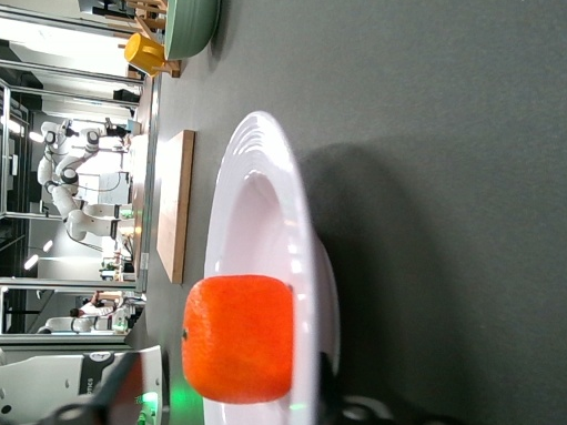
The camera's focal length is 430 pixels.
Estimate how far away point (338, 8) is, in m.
0.219
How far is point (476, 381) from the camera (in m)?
0.120
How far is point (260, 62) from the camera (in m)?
0.346
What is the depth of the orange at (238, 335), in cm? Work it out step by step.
Physical size ≈ 5.8 cm
Endpoints: (238, 275), (238, 404)
Apparent size = 404 - 275 = 129 px
Distance from the camera = focal length · physical size / apparent size = 430 · 5.8 / 129 = 19.3 cm
